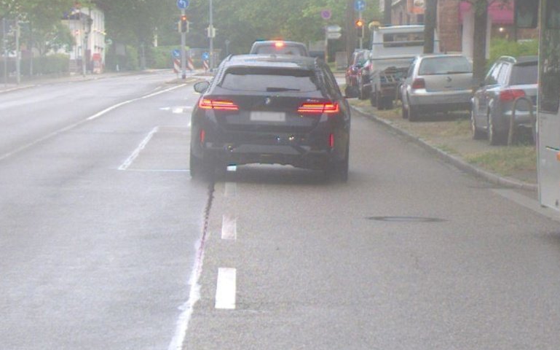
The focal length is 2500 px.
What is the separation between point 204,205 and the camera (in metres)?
24.4

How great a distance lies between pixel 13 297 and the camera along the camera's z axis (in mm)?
14857

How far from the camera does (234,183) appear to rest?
2869 centimetres

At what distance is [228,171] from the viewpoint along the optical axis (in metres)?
29.1

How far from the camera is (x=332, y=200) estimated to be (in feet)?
85.2

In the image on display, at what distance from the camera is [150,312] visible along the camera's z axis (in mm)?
14108
